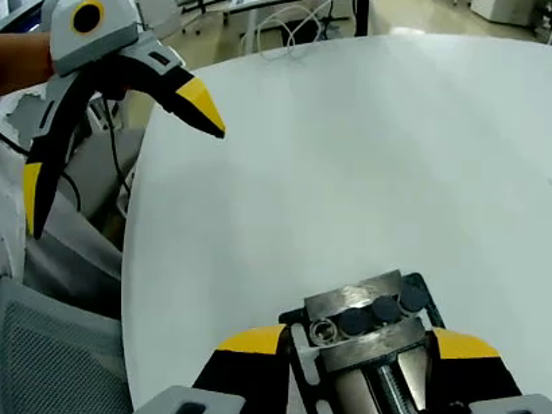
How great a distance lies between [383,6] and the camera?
8.073ft

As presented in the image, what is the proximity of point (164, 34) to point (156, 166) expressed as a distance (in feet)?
10.670

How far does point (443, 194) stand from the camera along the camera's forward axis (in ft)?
0.931

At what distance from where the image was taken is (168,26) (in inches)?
106.44

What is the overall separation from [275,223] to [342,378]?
0.561ft

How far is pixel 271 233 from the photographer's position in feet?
0.984

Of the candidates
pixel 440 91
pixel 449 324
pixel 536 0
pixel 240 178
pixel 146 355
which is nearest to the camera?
pixel 449 324

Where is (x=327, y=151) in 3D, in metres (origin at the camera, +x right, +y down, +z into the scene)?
(0.064, -0.069, 0.348)

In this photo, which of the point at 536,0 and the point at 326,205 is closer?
the point at 326,205

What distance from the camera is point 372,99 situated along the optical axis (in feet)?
1.300

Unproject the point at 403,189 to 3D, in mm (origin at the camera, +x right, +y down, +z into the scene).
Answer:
(142, -19, 298)

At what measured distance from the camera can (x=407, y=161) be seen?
31.9cm

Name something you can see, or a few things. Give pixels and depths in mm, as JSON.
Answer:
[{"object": "vise", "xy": [377, 375], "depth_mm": 175}]

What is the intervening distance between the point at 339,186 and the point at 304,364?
19.3 centimetres

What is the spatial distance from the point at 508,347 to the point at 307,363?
0.622ft

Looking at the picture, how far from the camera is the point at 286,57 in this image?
0.509m

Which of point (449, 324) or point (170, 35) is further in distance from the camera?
point (170, 35)

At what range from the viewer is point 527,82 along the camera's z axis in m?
0.380
